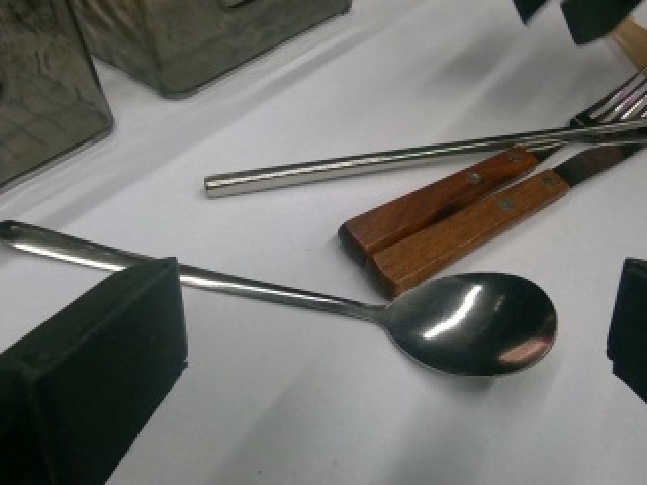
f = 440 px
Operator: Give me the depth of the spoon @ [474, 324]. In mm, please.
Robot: 128
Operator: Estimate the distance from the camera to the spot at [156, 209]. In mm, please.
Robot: 171
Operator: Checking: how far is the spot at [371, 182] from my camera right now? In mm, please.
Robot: 185
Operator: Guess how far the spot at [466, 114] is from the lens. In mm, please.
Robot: 221
